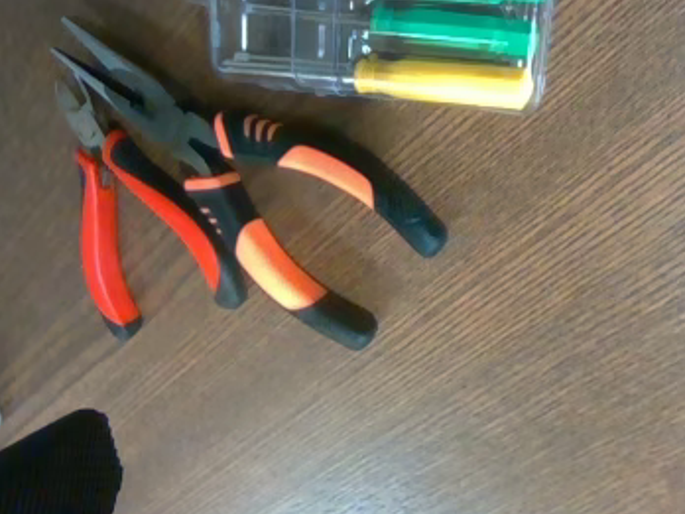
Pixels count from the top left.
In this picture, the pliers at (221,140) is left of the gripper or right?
Left.
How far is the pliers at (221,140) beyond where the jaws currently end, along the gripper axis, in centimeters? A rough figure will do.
About 15 centimeters.
